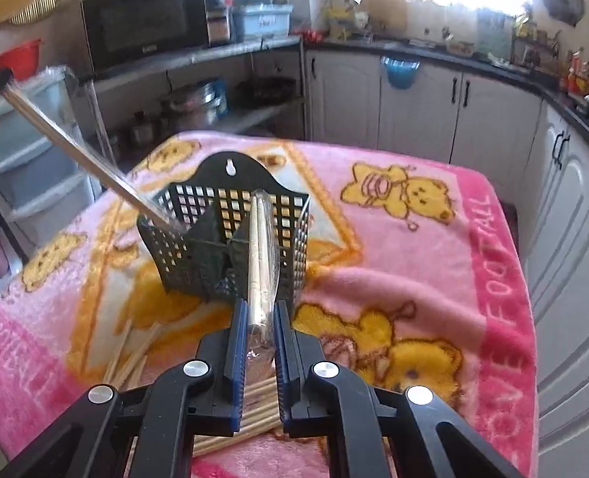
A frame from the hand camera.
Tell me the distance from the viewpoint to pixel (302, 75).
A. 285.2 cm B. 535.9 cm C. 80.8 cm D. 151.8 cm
D.
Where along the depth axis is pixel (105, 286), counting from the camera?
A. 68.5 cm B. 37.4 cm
B.
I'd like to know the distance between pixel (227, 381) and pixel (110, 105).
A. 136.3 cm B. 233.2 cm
A.
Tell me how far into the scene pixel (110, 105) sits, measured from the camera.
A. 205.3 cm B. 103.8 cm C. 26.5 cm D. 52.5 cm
B.
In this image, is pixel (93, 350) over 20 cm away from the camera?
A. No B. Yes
B.
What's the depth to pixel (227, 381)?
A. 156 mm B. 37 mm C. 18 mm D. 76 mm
D.
